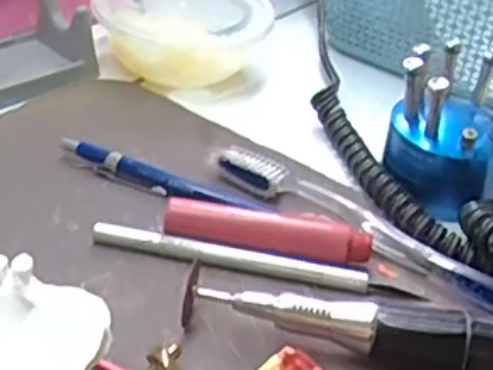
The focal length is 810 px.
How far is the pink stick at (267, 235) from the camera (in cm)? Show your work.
Opposite edges: (164, 212), (372, 249)
Physical size ~ 8.9 cm
Size in pixels = sqrt((372 - 164)**2 + (249 - 212)**2) = 211 px
Distance = focal length * physical size / size in pixels = 810 * 8.9 / 211 = 34.2 cm
